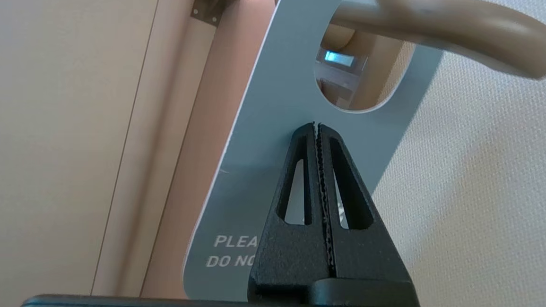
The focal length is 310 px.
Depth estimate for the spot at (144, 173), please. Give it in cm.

57.0

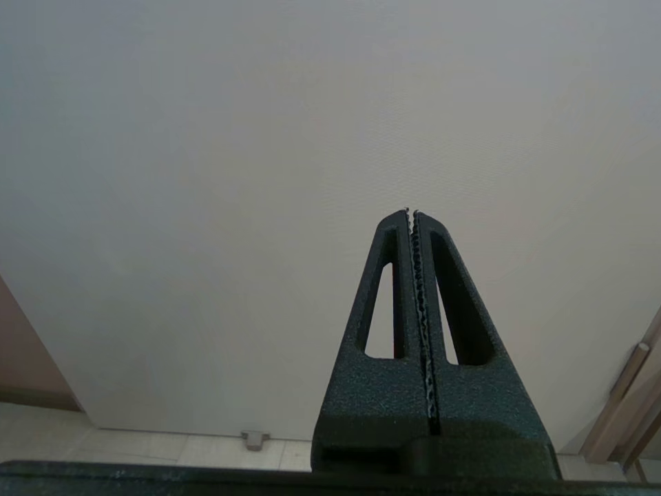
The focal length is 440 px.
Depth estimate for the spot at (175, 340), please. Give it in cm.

63.5

